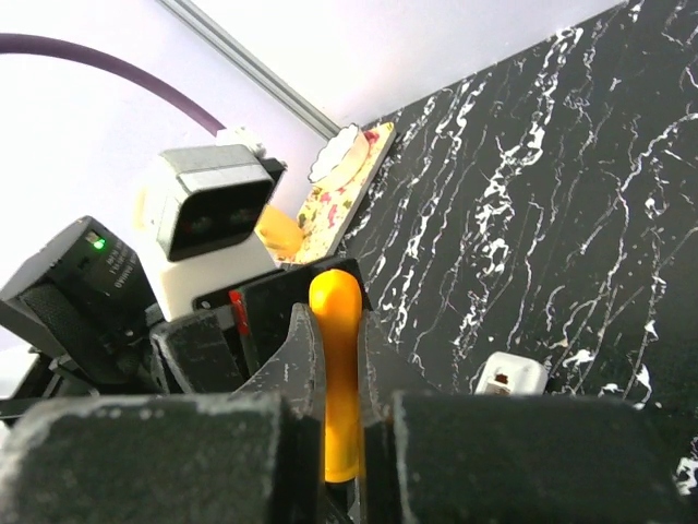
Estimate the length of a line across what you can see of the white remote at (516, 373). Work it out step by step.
True span ≈ 5.0 cm
Edges: (481, 373), (548, 373)
Span in pixels = 548 - 481 = 67 px
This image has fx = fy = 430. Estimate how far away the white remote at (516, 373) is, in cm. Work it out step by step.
Distance = focal length * true span / span in pixels = 430 * 5.0 / 67 = 32.1 cm
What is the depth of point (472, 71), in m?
0.659
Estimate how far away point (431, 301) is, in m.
0.458
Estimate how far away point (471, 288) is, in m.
0.423
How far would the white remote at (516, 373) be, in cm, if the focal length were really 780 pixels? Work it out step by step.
Distance = focal length * true span / span in pixels = 780 * 5.0 / 67 = 58.2 cm
